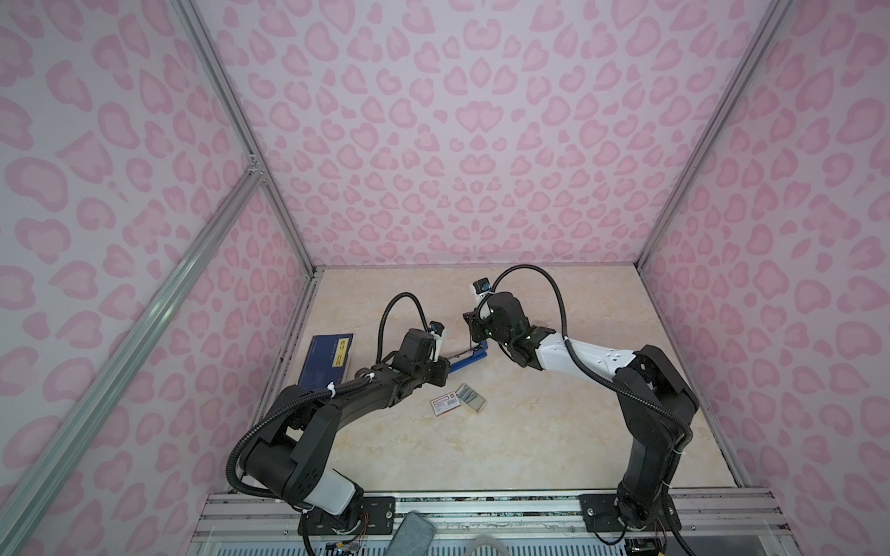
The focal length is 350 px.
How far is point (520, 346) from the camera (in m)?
0.693
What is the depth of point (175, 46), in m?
0.684
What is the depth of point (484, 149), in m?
0.947
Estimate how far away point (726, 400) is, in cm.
90.0
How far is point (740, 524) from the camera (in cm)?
73.9
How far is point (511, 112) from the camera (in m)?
0.882
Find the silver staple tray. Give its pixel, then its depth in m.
(465, 392), 0.927 m
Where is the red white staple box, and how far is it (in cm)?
(441, 405), 89.9 cm
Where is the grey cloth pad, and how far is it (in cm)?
(414, 527), 70.5 cm
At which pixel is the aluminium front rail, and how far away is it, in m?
(750, 512), 0.769 m
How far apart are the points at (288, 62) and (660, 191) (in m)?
1.053
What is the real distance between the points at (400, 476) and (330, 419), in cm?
43.5
